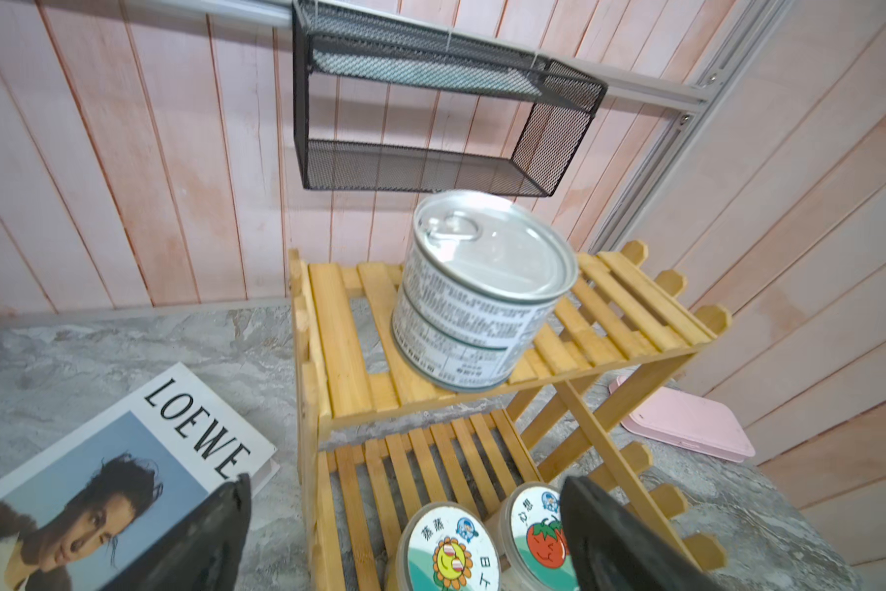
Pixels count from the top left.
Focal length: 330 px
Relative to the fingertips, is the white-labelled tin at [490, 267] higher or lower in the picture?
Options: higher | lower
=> higher
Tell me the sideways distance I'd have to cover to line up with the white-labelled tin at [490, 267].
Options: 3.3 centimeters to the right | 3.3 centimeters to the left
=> 3.3 centimeters to the right
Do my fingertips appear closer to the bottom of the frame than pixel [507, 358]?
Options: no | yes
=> yes
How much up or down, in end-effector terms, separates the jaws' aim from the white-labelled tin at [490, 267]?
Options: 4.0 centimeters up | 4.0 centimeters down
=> 4.0 centimeters up
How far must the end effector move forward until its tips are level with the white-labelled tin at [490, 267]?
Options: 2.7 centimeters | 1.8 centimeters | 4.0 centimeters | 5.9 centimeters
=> 5.9 centimeters
